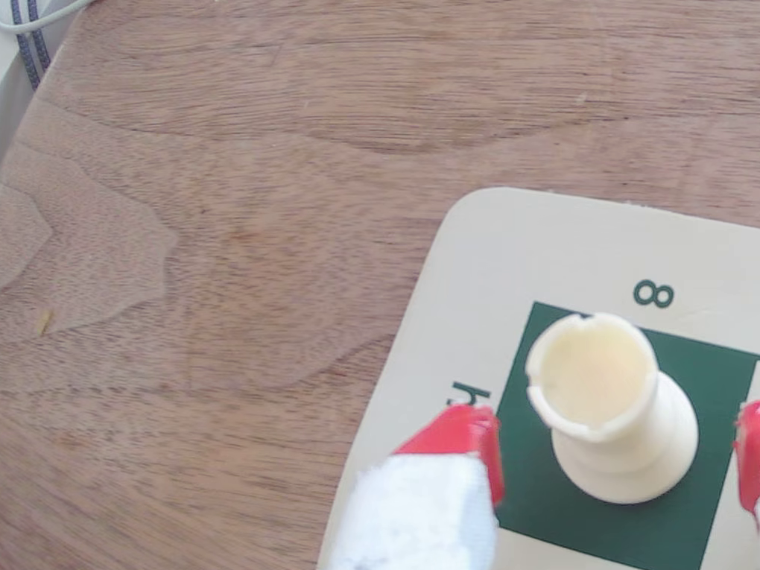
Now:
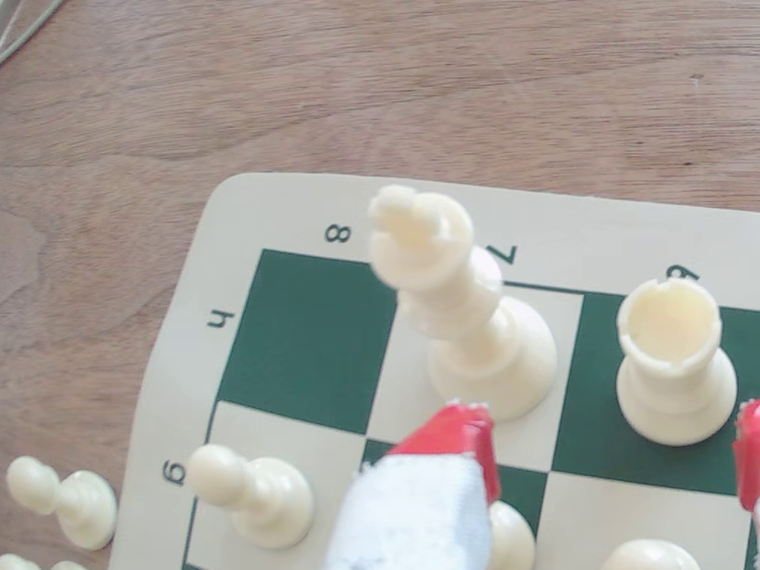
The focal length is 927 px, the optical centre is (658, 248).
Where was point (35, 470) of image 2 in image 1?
out of view
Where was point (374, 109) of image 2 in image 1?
[693, 119]
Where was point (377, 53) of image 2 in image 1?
[689, 42]
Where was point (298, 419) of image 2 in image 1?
[596, 549]
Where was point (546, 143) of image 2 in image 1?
out of view
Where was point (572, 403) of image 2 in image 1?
out of view
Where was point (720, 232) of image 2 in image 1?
out of view
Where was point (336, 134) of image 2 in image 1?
[639, 148]
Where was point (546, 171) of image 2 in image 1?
out of view
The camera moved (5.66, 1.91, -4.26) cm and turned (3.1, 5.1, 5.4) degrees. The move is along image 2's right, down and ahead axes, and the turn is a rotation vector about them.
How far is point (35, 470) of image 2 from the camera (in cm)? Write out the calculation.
In image 1: out of view, so can't triangulate
Depth ≈ 14.0 cm
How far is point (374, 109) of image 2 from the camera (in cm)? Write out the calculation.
In image 1: (693, 119)
Lens distortion: too large to triangulate
Depth ≈ 20.6 cm
